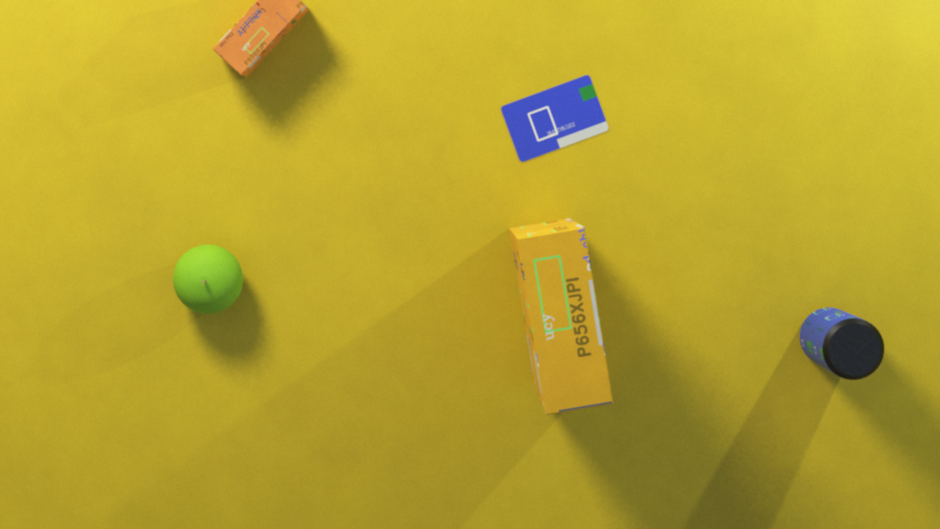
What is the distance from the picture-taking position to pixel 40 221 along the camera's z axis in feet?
6.745

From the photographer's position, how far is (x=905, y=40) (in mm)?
2057

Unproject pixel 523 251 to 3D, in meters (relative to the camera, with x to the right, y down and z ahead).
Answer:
(0.044, -0.010, 1.843)

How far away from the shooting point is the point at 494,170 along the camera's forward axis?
2059 mm

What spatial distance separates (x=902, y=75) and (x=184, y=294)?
0.678 metres

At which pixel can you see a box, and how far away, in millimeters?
(561,316), 1846 millimeters

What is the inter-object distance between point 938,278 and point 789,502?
0.246 m

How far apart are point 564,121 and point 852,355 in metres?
0.340

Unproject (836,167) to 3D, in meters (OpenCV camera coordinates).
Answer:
(0.333, -0.088, 2.063)

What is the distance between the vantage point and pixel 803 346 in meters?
2.048

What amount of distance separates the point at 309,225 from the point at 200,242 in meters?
0.101

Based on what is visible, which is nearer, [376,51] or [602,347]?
[602,347]

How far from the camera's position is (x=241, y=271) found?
6.652ft

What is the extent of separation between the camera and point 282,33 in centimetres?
201.1

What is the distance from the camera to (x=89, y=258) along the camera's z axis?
205.8 centimetres

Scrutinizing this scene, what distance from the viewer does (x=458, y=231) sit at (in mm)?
2061
